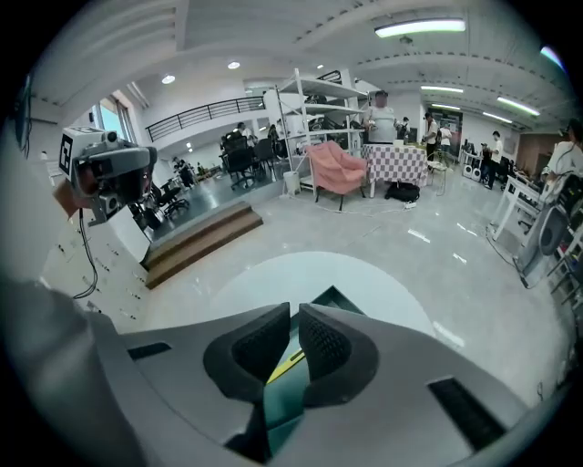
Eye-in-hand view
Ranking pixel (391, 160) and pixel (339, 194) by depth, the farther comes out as pixel (339, 194).
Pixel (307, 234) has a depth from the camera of 5.5 ft.
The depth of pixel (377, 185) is 8.2 ft.
